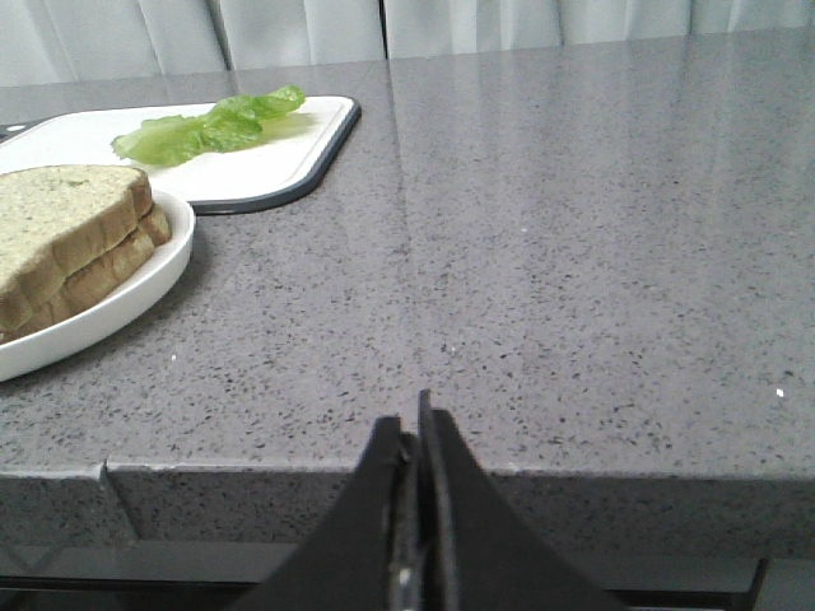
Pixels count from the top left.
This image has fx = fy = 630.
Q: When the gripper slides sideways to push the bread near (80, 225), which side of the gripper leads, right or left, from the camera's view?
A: Left
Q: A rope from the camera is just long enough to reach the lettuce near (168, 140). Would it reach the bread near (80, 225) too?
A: Yes
